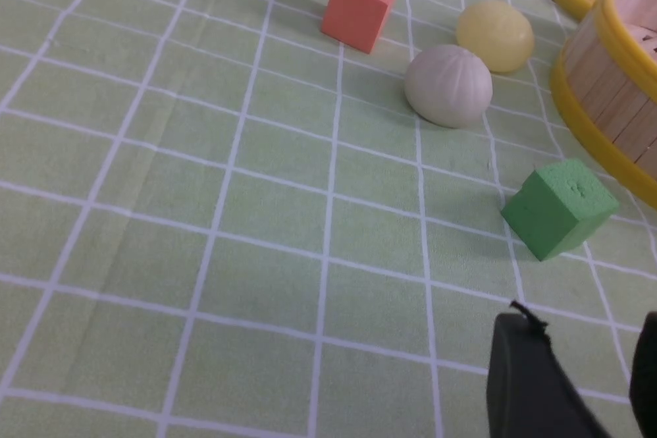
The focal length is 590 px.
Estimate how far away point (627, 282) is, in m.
0.309
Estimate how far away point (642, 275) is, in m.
0.317
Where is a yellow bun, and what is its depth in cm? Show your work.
Pixel: (495, 35)
Edges: (465, 8), (526, 59)
Size in the image = √((526 - 465)² + (59 - 8)²) = 80 px
Physical size ≈ 5.4 cm
Depth = focal length · physical size / size in the image = 590 · 5.4 / 80 = 39.8 cm
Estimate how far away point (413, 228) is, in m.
0.283
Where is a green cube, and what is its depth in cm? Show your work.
Pixel: (562, 205)
Edges: (521, 239), (594, 175)
Size in the image = √((594 - 521)² + (239 - 175)²) = 97 px
Physical size ≈ 4.8 cm
Depth = focal length · physical size / size in the image = 590 · 4.8 / 97 = 29.2 cm
